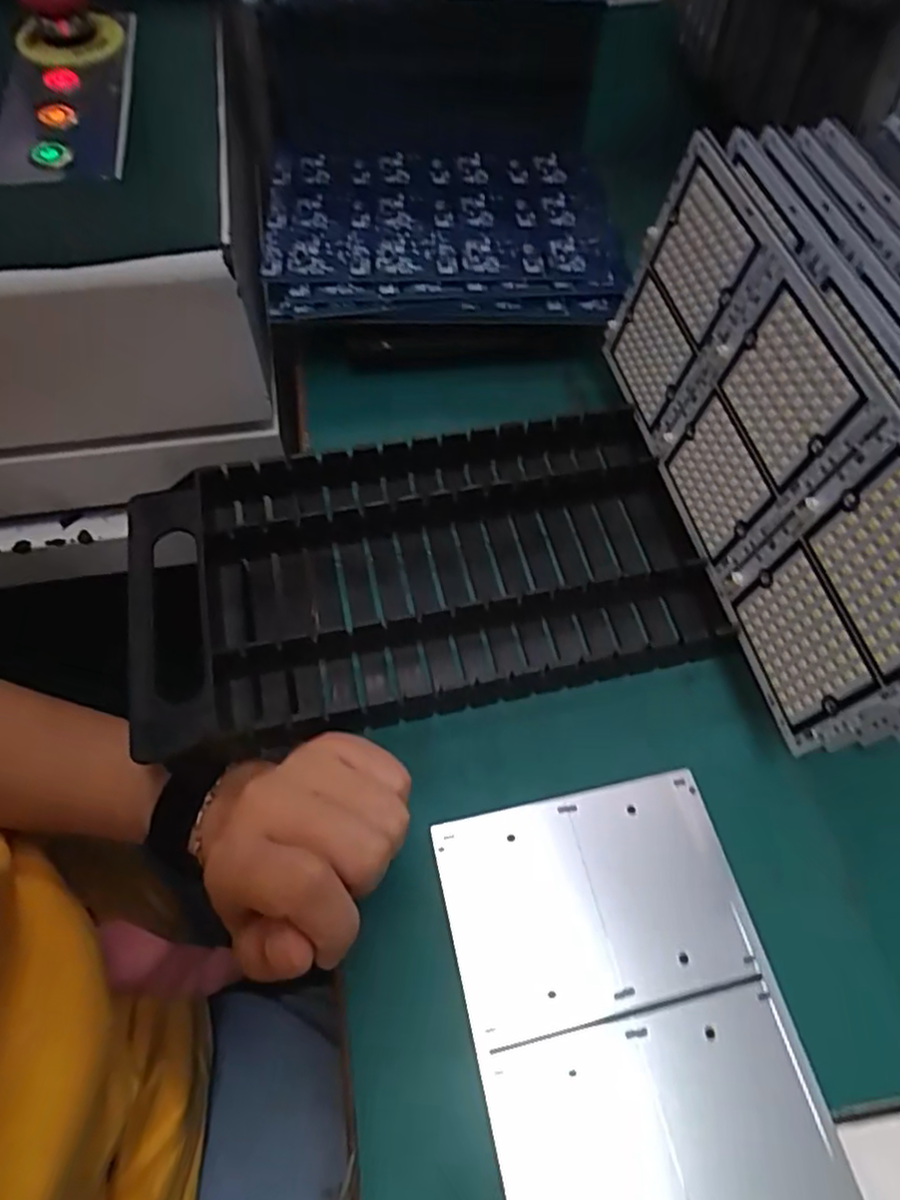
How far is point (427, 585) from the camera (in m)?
0.31
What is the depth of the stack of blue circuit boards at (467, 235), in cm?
39.9
